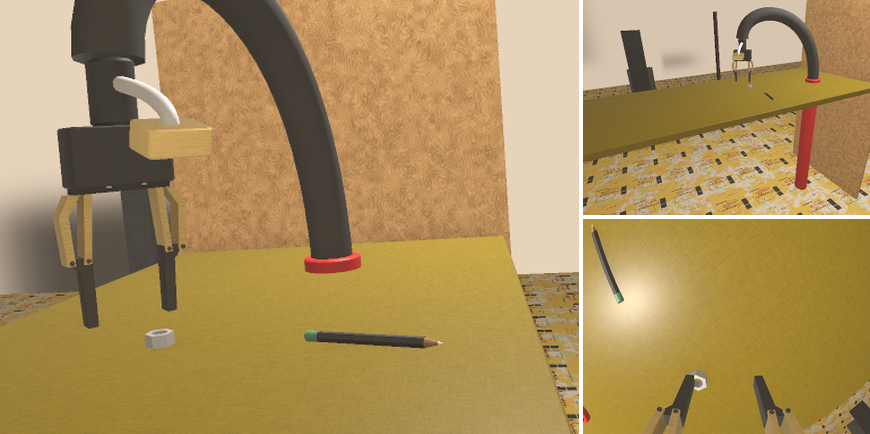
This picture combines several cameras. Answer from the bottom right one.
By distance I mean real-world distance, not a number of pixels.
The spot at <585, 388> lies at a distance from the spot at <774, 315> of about 16.4 in.
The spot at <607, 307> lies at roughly 7.4 in from the camera.
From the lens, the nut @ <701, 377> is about 8.3 in away.
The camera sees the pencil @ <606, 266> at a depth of 6.4 in.
